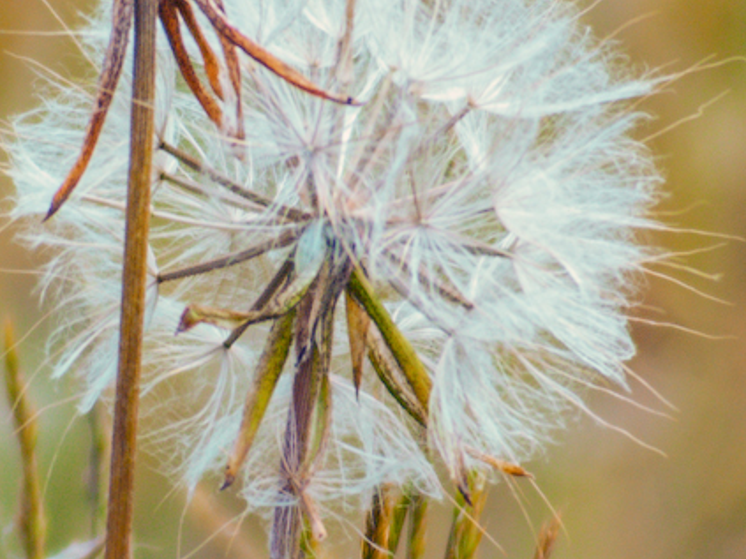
what is distance of the dandelion seed at x=360, y=210 to the camera
180 mm
